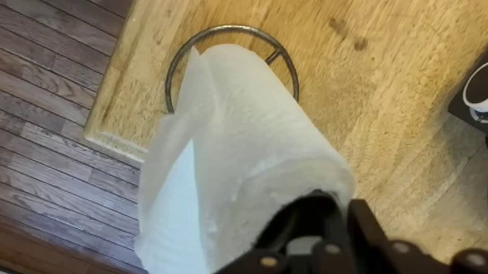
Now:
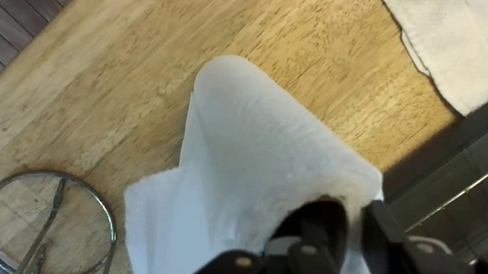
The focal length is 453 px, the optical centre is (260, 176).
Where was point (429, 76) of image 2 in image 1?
out of view
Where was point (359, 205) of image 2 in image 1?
moved
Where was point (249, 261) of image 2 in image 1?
on the gripper
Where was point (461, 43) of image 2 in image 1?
out of view
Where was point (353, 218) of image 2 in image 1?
moved
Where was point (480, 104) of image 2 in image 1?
out of view
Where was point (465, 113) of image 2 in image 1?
out of view
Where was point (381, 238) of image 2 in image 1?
on the gripper
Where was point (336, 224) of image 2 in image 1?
moved
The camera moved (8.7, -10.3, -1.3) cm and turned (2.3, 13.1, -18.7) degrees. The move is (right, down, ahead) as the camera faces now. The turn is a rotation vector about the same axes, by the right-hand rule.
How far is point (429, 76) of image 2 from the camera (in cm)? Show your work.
Match in image 1: out of view, so can't triangulate
Estimated depth ≈ 43.6 cm
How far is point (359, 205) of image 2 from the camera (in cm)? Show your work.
Match in image 1: it moved, so can't triangulate
Estimated depth ≈ 17.0 cm
